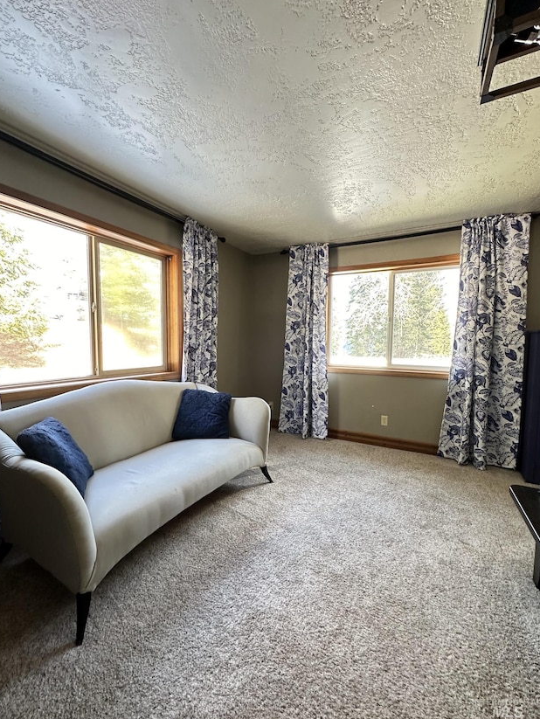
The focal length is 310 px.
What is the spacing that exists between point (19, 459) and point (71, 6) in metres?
1.72

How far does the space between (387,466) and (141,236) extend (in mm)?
3076

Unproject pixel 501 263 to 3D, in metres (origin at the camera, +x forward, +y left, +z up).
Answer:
(2.87, -2.15, 0.89)

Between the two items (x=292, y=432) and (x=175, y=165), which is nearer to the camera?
(x=175, y=165)

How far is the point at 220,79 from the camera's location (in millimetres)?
1369

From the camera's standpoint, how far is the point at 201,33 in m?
1.17

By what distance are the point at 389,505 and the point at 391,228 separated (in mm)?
2618

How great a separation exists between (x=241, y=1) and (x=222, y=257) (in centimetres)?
265

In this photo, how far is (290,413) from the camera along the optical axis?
3.88 metres

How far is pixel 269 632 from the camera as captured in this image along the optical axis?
4.03ft

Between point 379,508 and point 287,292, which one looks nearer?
point 379,508

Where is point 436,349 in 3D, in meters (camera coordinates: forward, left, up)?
(3.30, -1.79, 0.11)

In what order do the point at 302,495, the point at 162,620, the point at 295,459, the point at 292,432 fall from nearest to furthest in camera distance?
the point at 162,620 → the point at 302,495 → the point at 295,459 → the point at 292,432

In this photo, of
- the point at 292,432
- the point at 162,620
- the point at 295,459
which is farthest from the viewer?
the point at 292,432

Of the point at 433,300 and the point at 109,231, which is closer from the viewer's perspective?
the point at 109,231

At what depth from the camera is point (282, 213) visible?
283cm

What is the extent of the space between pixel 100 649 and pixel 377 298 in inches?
141

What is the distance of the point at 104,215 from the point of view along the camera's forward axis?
2369 mm

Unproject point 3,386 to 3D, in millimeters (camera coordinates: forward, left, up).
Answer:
(1931, 1697, -174)

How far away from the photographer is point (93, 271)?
2414mm

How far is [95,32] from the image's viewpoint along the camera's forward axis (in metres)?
1.17

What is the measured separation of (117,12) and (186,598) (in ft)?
7.74

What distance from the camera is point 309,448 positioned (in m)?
3.38
